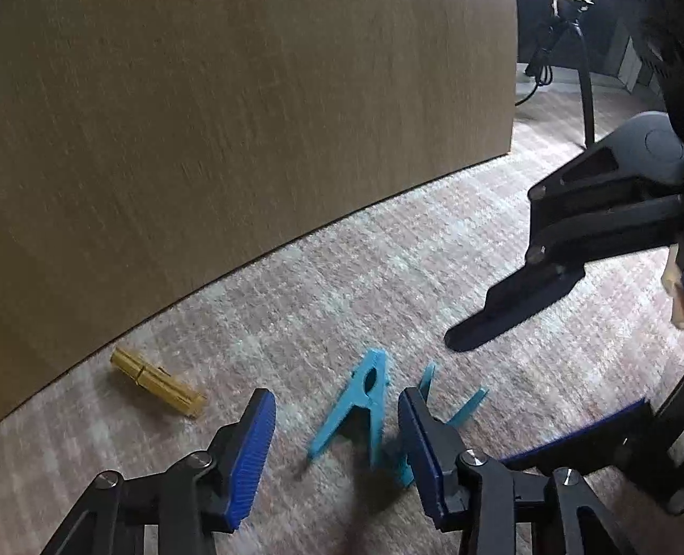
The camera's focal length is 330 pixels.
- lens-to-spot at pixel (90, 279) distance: 5 in
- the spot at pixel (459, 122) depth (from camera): 8 in
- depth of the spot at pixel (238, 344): 6 in
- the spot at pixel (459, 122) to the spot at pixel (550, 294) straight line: 6 in
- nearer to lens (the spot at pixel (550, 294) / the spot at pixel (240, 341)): The spot at pixel (550, 294)
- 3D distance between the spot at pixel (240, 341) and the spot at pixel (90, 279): 3 in
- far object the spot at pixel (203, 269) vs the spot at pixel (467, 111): The spot at pixel (467, 111)
